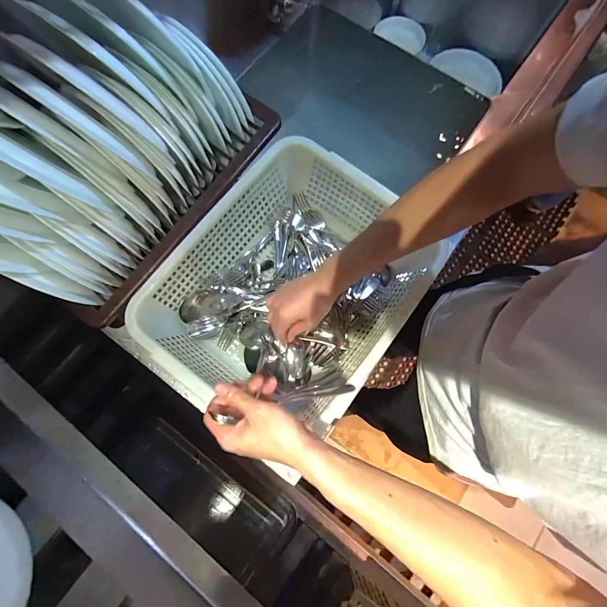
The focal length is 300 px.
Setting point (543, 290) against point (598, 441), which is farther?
point (543, 290)

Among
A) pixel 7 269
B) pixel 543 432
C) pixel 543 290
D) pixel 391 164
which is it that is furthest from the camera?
pixel 391 164

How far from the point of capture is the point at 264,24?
746mm

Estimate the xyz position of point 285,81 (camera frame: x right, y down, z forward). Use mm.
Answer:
(-47, -571, 791)

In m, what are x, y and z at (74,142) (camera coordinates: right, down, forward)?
(-0.284, -0.199, 0.378)

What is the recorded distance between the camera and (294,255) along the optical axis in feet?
1.899

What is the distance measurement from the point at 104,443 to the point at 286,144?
63.5 centimetres

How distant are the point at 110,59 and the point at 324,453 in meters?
0.526

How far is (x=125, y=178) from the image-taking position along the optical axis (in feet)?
1.419

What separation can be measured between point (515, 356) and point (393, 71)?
0.769m

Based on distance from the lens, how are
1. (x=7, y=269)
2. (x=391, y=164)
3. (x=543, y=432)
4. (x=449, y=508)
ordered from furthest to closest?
(x=391, y=164) → (x=7, y=269) → (x=449, y=508) → (x=543, y=432)

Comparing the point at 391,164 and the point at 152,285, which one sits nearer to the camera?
the point at 152,285

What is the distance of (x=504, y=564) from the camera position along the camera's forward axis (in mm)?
250

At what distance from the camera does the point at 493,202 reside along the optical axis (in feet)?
1.044

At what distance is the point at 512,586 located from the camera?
239 mm

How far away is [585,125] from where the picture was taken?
0.745ft

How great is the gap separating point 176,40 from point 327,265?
370mm

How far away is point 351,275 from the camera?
1.392ft

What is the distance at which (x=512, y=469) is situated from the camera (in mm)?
278

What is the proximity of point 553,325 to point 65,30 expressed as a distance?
0.597m

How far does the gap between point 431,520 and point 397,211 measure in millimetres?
317

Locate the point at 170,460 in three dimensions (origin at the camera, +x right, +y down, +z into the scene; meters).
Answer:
(-0.259, 0.305, 0.588)
